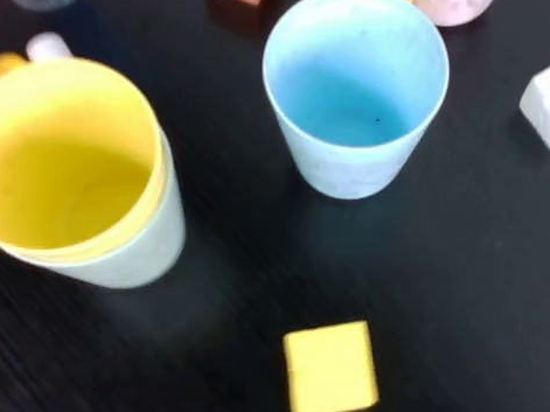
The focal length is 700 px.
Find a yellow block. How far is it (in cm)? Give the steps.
Pixel: (332, 370)
Opposite edges: (287, 376), (373, 364)
Span in the image = √((373 − 287)² + (376 − 364)²) = 87 px
Physical span ≈ 4.1 cm
Depth = focal length × physical span / span in the image = 700 × 4.1 / 87 = 33.0 cm
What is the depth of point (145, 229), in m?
0.29
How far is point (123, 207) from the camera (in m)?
0.36
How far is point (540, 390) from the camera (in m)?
0.35
